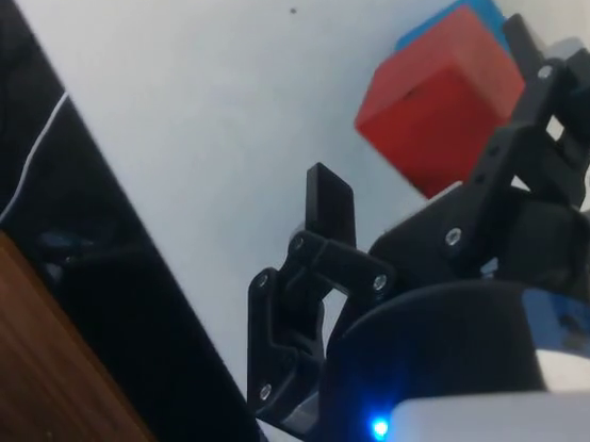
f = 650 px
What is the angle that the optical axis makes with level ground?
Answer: Approx. 43 degrees.
